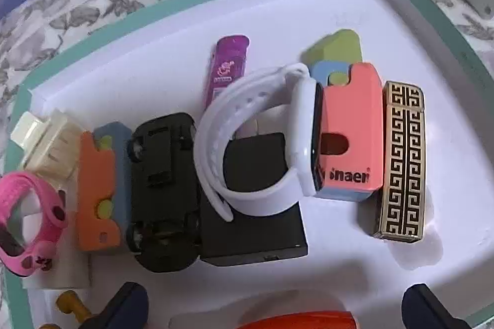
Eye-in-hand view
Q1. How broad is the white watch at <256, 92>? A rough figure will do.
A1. Roughly 2 inches

